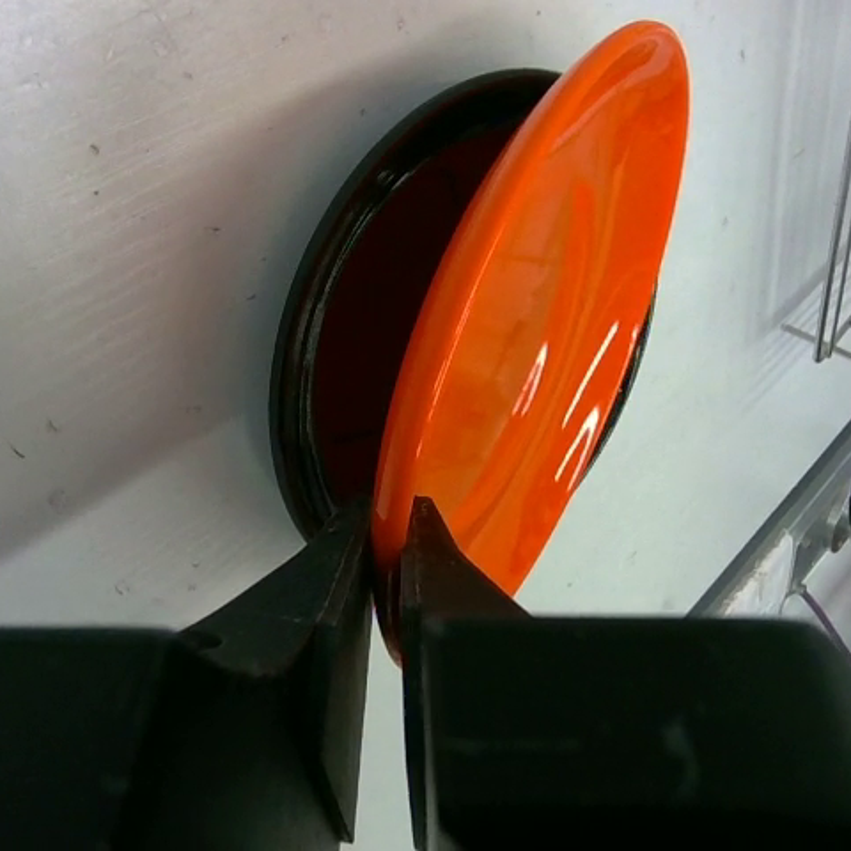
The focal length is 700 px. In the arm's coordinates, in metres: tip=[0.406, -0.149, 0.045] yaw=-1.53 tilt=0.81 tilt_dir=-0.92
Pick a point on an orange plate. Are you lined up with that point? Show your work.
Orange plate: pixel (541, 291)
Where the gripper would land if lowered vertically: (322, 468)
Offset right in the picture ≈ 0.069 m
Offset up in the picture ≈ 0.032 m
Picture right, in the arm's axes = (cos(yaw), sin(yaw)) = (cos(-1.53), sin(-1.53)) = (0.041, -0.999)
Picture up, in the arm's axes = (-sin(yaw), cos(yaw)) = (0.999, 0.041)
Move = offset right * picture right + offset up * picture up = 0.069 * (0.041, -0.999) + 0.032 * (0.999, 0.041) = (0.035, -0.068) m
New position = tip + move = (0.406, -0.149) + (0.035, -0.068) = (0.441, -0.217) m
Distance to move = sqrt(0.035^2 + (-0.068)^2) = 0.076 m
Lined up (within 0.02 m)? 0.076 >= 0.02, so no
